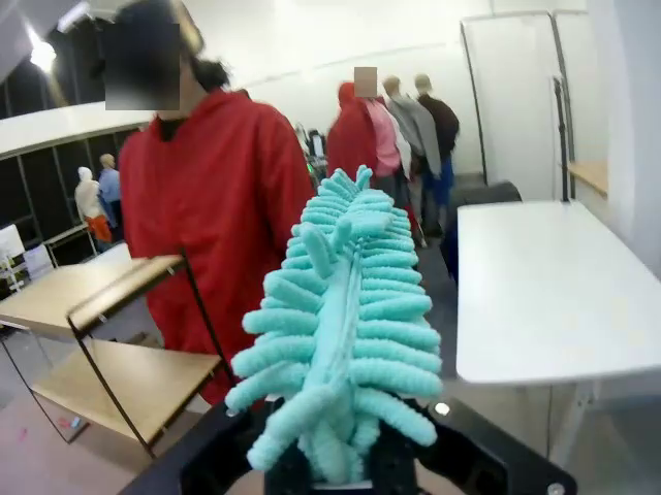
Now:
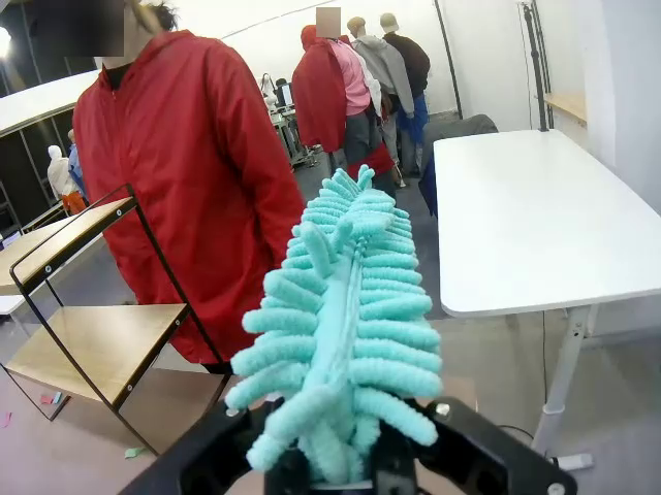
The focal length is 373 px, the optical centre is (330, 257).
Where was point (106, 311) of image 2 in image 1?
[139, 352]
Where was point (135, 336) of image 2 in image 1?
[170, 382]
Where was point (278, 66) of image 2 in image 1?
[312, 117]
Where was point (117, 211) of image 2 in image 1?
[169, 270]
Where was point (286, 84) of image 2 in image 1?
[318, 135]
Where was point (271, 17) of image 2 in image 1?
[308, 67]
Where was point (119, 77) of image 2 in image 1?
[172, 130]
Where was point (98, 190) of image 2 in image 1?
[139, 234]
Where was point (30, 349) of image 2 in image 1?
[57, 375]
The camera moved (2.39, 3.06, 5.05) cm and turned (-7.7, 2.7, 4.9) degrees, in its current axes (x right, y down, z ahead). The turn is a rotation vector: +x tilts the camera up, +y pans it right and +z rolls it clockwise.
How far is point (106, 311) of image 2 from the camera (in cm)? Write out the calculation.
In image 1: (139, 352)
Lens distortion: too large to triangulate
Depth: about 58.1 cm
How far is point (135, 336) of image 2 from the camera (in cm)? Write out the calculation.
In image 1: (170, 382)
Lens distortion: too large to triangulate
Depth: about 48.4 cm
